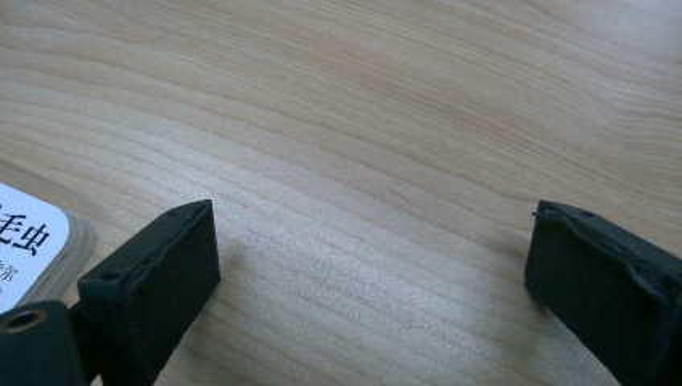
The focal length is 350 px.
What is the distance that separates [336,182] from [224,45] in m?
0.076

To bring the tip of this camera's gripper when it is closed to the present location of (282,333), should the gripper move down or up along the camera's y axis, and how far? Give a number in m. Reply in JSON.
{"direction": "down", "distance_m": 0.030}

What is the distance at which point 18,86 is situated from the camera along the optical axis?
130mm

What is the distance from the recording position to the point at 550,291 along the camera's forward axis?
0.252 feet

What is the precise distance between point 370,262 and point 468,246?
0.029 metres

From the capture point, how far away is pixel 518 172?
0.111m

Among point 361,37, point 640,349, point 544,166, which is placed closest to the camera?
point 640,349

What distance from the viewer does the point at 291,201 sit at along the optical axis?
108mm

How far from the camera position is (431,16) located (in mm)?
144

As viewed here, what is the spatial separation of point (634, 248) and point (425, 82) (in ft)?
0.281

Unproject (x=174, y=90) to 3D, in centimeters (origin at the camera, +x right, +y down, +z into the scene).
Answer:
(-6.1, -3.7, 12.8)

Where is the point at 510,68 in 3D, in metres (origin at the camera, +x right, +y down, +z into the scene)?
(0.064, -0.047, 0.131)

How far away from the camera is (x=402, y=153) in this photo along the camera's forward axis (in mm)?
115

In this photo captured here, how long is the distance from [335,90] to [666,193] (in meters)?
0.111

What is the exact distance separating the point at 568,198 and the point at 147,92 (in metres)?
0.148

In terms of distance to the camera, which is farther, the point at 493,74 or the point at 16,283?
the point at 493,74

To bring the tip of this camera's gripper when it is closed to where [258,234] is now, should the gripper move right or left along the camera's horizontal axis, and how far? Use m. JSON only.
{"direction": "left", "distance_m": 0.033}

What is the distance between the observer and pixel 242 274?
0.098 m

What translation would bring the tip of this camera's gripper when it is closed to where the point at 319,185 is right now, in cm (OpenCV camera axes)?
(-1.5, -0.9, -0.2)

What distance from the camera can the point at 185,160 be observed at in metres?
0.115

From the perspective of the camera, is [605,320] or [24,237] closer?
[605,320]

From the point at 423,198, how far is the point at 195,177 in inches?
2.86

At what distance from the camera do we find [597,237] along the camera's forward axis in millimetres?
66

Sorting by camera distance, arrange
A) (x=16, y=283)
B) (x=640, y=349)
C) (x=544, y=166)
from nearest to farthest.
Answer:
(x=640, y=349), (x=16, y=283), (x=544, y=166)

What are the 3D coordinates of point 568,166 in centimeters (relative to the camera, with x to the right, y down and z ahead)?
(7.4, -0.8, 11.2)

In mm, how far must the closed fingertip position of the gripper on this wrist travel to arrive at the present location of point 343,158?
19

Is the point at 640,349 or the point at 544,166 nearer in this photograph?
the point at 640,349
